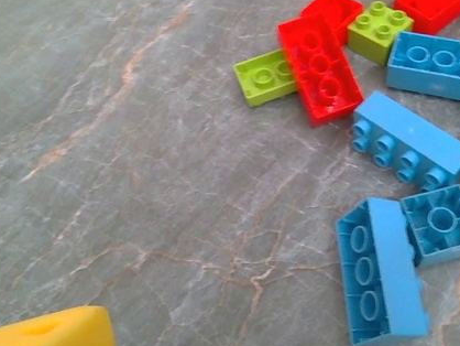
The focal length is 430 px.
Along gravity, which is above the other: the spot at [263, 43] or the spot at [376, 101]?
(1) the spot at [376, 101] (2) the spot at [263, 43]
1
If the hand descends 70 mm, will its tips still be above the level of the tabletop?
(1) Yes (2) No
1
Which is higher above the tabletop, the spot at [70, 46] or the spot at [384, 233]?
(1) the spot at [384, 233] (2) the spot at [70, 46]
1
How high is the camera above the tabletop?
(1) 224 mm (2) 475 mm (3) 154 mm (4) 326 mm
1
